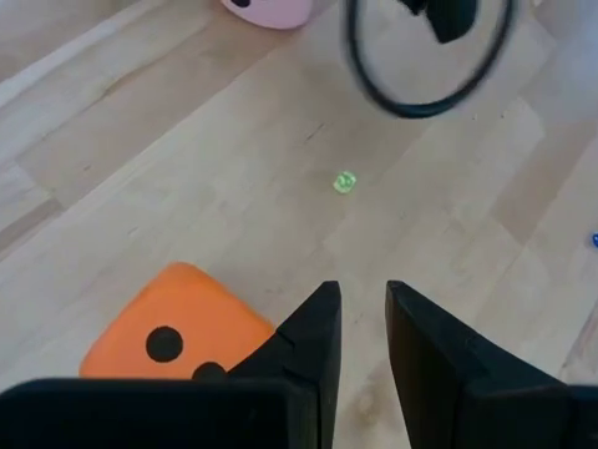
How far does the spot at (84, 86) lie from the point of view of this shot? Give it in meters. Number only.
0.286
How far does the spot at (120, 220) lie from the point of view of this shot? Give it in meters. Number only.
0.274
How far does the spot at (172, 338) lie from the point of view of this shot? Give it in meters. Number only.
0.193
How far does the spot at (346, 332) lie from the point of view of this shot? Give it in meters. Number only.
0.299
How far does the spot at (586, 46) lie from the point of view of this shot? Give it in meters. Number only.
0.439
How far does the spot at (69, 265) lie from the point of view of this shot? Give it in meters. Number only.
0.261
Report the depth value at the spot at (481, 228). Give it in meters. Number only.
0.351
